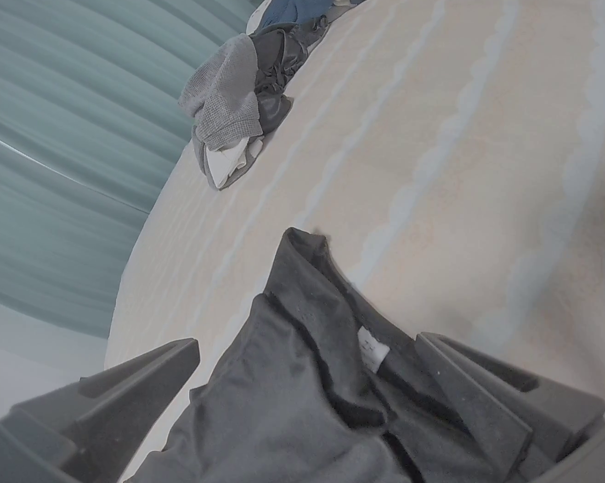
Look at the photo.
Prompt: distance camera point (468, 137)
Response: 11.1 cm

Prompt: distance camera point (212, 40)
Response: 105.2 cm

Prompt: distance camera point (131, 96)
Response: 104.3 cm

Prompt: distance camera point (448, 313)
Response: 9.6 cm

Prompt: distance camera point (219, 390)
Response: 17.0 cm

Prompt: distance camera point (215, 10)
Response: 95.1 cm

